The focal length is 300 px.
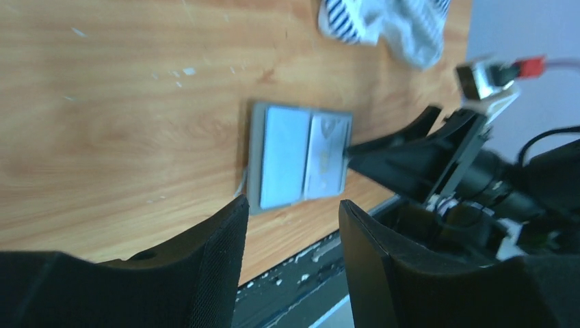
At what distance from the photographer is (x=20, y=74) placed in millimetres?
162

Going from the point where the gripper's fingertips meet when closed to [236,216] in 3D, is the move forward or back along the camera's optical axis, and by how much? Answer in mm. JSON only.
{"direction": "back", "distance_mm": 32}

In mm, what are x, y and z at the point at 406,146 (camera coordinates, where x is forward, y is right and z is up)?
(277, 105, 19)

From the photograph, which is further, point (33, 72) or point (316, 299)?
point (316, 299)

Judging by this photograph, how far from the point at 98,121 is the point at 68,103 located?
19 millimetres

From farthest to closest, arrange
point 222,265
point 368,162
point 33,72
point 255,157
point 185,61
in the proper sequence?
point 368,162, point 255,157, point 185,61, point 33,72, point 222,265

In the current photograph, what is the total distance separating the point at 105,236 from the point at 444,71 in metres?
0.557

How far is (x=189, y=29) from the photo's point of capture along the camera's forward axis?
0.218 meters

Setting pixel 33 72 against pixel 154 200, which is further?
pixel 154 200

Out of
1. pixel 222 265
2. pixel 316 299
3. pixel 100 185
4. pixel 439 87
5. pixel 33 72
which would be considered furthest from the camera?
pixel 439 87

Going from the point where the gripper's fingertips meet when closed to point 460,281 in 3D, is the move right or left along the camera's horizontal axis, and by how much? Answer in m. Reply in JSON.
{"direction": "right", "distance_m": 0.025}

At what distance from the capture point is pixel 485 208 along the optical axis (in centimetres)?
30.9

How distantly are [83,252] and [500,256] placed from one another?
1.511 ft

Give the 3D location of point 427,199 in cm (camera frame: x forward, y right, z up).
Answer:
(27.4, 12.3, -3.0)

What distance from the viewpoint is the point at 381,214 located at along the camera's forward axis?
0.463 m

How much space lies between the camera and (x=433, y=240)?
0.433 meters

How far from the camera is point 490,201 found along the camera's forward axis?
0.296 m

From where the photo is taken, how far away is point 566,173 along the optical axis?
24.6 cm

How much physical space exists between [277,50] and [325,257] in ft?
0.863

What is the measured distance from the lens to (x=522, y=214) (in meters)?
0.297

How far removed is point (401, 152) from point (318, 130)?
86 mm

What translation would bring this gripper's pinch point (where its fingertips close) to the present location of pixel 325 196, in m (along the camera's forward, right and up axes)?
(0.190, 0.035, -0.015)

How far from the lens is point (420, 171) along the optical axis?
0.281m

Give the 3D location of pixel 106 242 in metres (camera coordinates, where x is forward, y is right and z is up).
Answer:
(0.209, -0.135, -0.054)

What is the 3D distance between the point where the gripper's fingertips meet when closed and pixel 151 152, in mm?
129

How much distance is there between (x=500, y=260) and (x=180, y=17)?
45.3cm

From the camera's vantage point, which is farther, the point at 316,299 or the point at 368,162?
the point at 316,299
